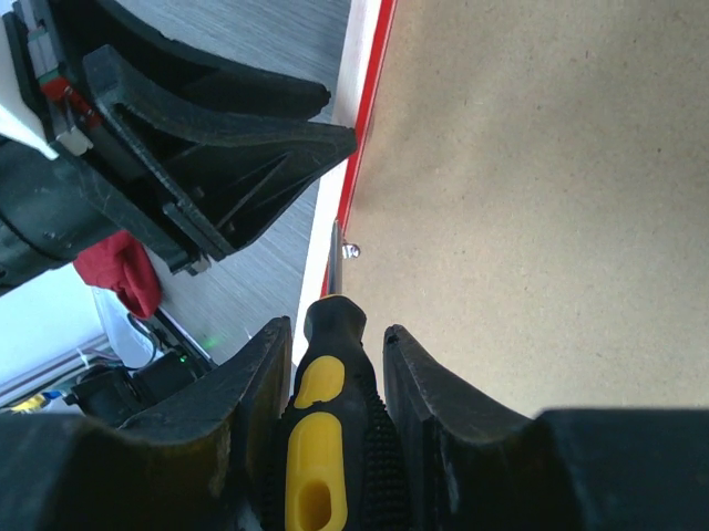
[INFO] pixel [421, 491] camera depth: 0.07 meters.
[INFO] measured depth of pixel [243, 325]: 0.45 meters.
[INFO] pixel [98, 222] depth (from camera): 0.18 meters.
